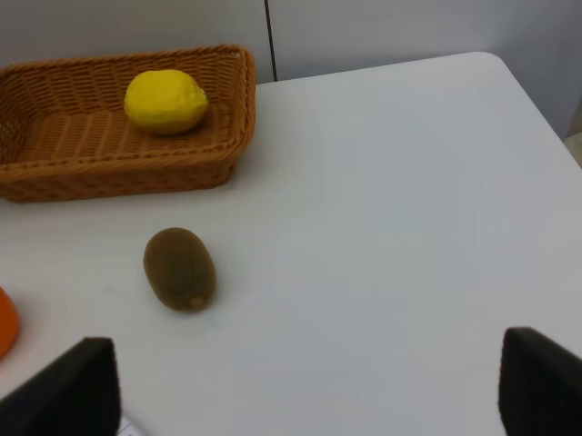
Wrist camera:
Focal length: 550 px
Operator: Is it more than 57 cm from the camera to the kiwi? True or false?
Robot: false
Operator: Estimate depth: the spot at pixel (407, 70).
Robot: around 69.6 cm
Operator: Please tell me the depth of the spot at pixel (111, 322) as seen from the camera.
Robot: around 44.9 cm
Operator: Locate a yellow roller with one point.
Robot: I can't spot any yellow roller.
